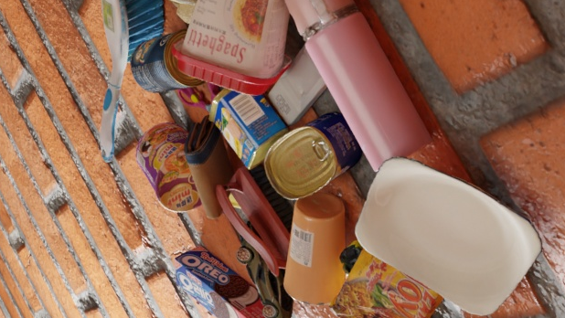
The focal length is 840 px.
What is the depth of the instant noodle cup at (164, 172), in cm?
119.8
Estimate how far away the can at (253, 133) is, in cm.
102.2
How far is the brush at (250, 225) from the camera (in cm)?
109.3
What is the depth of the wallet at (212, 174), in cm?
112.5
